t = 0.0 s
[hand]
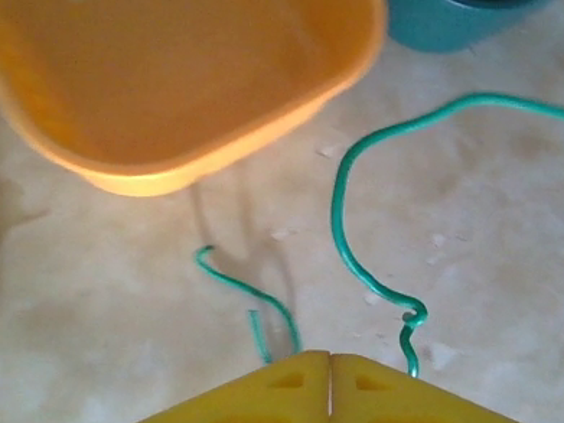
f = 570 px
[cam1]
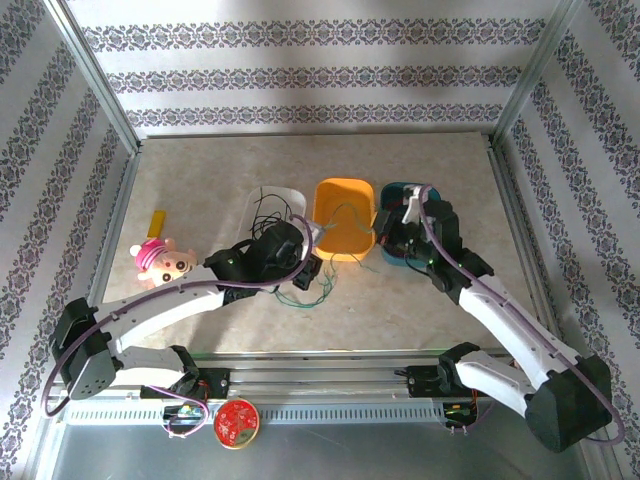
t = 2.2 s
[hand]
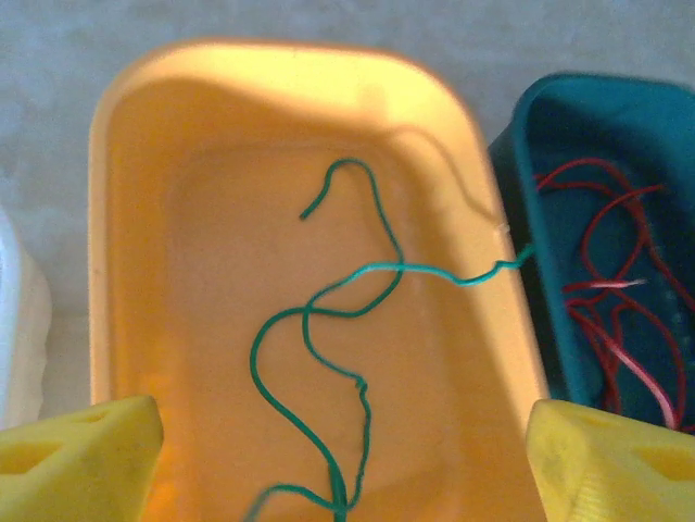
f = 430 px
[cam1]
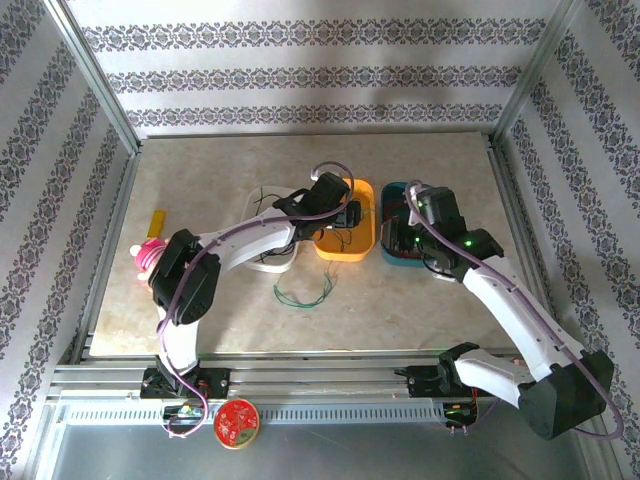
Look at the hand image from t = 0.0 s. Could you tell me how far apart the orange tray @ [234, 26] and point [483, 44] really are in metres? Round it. Approximately 0.15 meters.
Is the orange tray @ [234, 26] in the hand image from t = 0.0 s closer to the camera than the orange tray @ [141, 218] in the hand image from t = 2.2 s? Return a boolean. False
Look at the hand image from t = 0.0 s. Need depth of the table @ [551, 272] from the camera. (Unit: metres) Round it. Approximately 0.29 meters.
